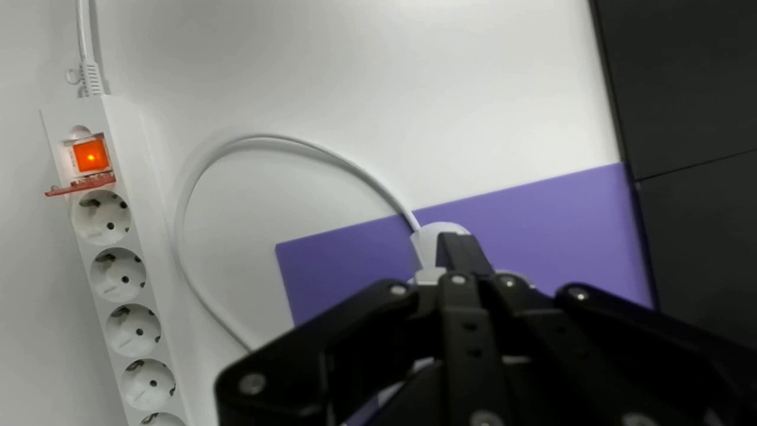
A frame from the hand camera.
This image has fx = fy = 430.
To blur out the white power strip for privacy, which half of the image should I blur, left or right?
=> left
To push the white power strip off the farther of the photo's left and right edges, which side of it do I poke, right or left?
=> left
